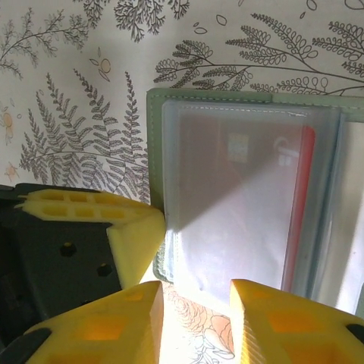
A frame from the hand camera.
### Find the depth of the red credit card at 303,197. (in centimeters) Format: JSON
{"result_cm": 10.5}

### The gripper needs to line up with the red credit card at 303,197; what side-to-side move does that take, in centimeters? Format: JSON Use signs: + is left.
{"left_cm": -3.8}

